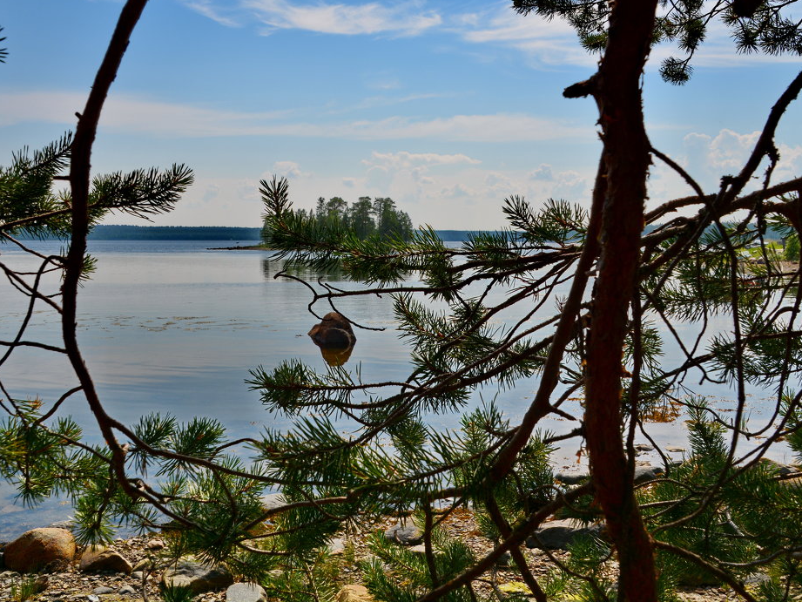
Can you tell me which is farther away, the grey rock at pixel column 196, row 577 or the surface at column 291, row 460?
the grey rock at pixel column 196, row 577

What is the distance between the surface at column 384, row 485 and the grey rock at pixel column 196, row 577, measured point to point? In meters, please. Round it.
3.24 m

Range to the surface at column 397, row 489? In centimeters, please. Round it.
197 cm

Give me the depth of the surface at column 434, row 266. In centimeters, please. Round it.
254 cm

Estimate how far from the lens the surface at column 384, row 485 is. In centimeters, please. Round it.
197 cm

